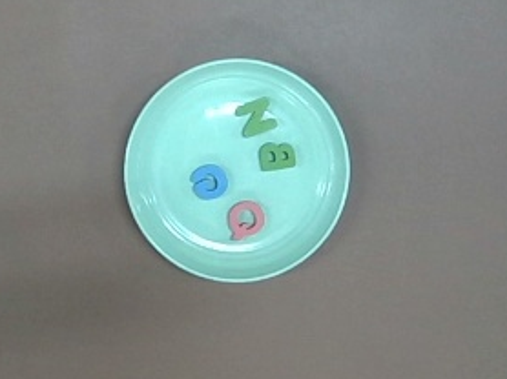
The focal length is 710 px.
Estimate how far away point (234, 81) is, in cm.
62.9
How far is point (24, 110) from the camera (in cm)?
64.1
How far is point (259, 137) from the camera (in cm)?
63.7
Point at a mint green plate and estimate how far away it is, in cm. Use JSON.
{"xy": [239, 157], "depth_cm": 64.0}
